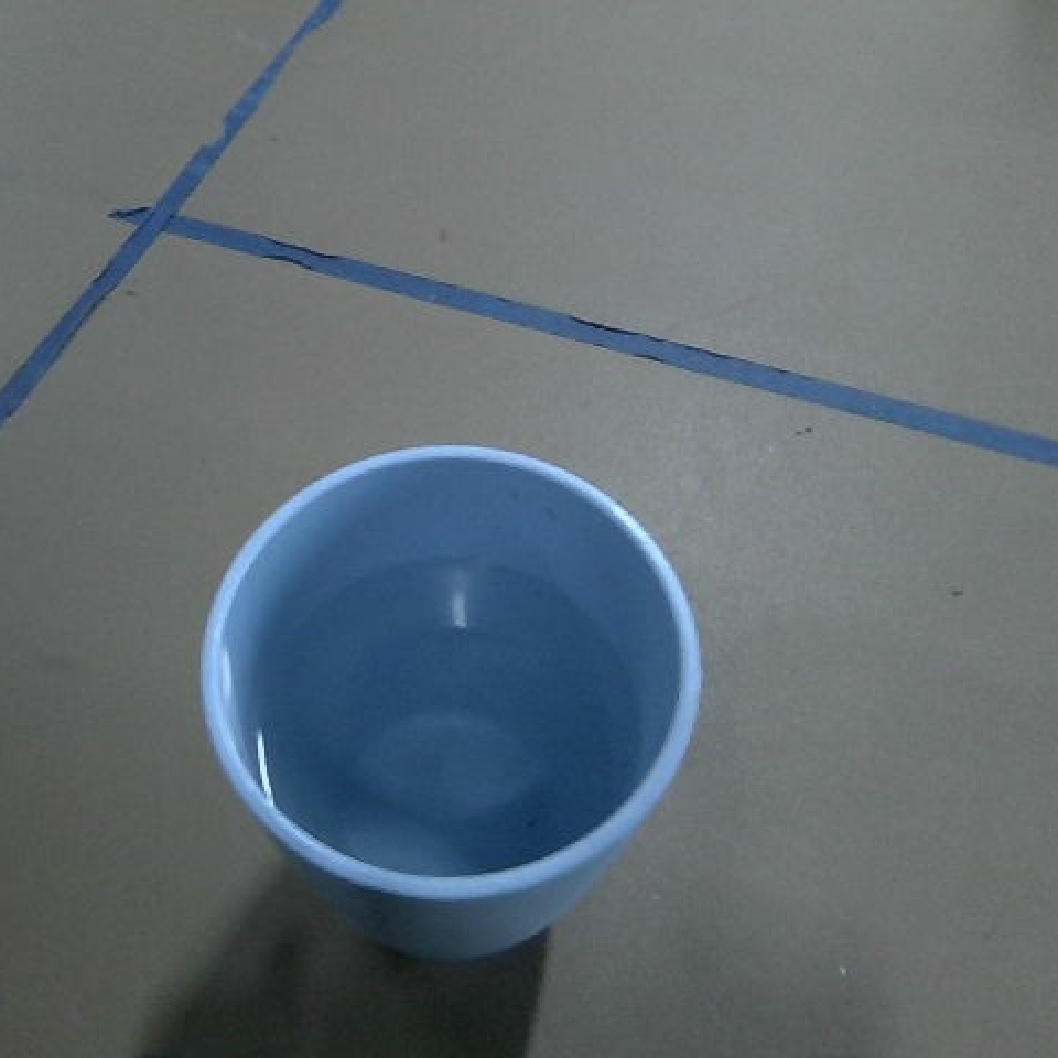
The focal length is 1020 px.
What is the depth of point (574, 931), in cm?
23.5
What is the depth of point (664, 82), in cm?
41.3
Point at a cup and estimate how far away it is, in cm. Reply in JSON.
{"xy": [455, 677], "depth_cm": 23.5}
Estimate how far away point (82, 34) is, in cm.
45.0
